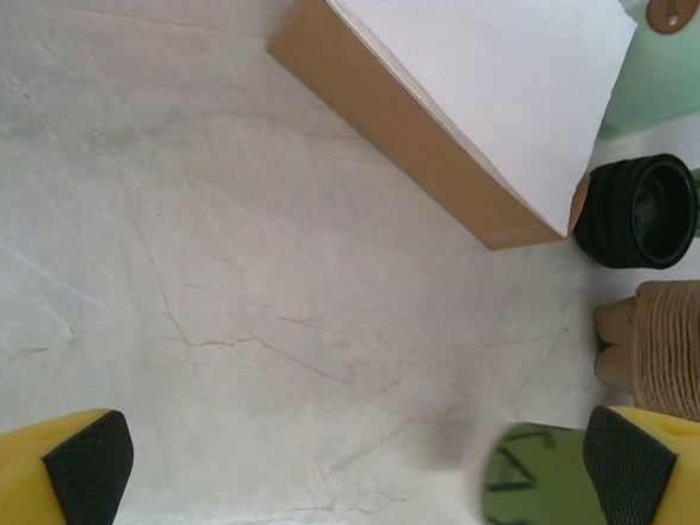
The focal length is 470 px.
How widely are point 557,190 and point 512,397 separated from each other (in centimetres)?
15.0

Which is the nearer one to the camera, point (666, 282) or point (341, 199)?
point (341, 199)

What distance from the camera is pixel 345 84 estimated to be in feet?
0.81

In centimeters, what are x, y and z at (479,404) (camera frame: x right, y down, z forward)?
(8.8, 9.7, 31.6)

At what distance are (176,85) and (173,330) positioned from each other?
11.9 centimetres

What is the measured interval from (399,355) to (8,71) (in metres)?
0.24

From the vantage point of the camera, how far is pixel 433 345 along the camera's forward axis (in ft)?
0.98

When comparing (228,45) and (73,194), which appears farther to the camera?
(228,45)

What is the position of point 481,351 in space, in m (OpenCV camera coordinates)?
(0.091, 0.062, 0.321)

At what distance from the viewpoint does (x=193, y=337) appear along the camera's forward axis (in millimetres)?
222

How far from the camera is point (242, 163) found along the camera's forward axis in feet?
0.79

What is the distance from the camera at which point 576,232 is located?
0.38m

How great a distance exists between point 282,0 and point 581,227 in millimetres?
280

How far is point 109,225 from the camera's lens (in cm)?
20.7

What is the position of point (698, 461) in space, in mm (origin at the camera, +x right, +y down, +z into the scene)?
(50, 29, 66)

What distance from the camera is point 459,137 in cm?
24.7

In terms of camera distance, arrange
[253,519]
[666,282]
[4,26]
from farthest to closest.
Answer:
[666,282] → [253,519] → [4,26]

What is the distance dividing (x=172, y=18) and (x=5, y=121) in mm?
91

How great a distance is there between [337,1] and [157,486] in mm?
232

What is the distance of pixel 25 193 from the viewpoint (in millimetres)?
191

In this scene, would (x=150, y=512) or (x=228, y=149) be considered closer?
(x=150, y=512)

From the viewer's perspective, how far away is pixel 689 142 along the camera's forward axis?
0.52 meters

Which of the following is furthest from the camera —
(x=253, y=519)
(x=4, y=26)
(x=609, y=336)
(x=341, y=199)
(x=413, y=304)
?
(x=609, y=336)
